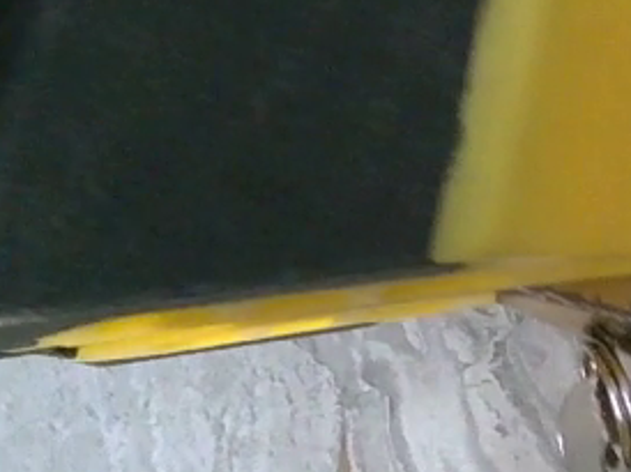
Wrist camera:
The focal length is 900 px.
1. Checking: how far is the point at (58, 445) from my camera right now in millimeters? A rough figure will do. Leave out the unit.
238
2. What depth does the camera see the point at (604, 277) at in millimeters? A rough figure will do. Leave out the unit.
85
3. Compute the norm of the vector from the point at (233, 150) to the point at (496, 374). Measure in millimeters. A rough figure will do. Leave out the unit.
120
4. I need to know: is the point at (496, 374) nearer the camera than the point at (277, 420) is? Write 1 for yes and 0 for no.
1
5. Can you tell how far the point at (58, 42) is from the camera in millimeters? A rough figure will do. Leave out the unit.
62
6. Work out how far the point at (233, 150) is from the camera's viewpoint. Measure in millimeters. A rough figure will do. Leave out the unit.
63
